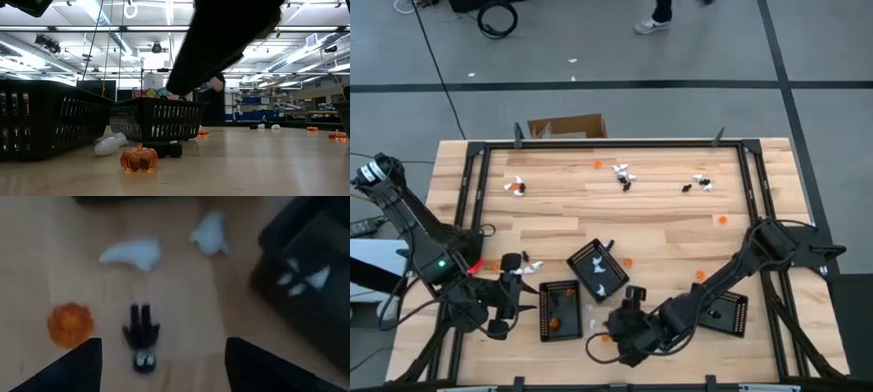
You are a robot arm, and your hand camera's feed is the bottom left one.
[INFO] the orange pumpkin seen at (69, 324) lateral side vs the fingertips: left
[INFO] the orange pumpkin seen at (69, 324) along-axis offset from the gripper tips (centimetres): 4.5
